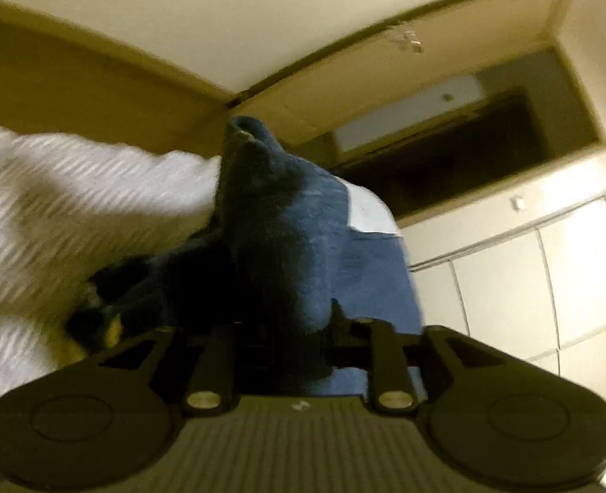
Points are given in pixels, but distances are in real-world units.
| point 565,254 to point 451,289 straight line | 78 cm. |
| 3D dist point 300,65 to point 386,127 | 129 cm. |
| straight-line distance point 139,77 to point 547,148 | 250 cm. |
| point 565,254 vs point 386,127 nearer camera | Point 565,254. |
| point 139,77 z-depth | 105 cm. |
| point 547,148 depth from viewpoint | 179 cm. |
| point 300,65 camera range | 133 cm. |
